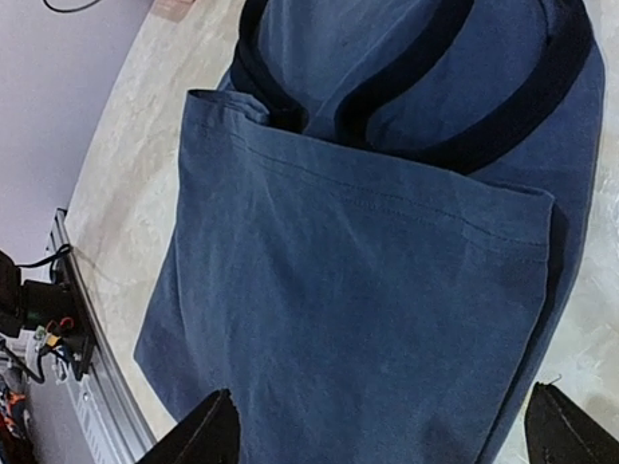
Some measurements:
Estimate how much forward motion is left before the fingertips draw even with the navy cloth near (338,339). Approx. 93 millimetres.
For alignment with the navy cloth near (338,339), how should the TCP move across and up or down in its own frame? It's 19 millimetres to the left and 66 millimetres down in the gripper's frame.
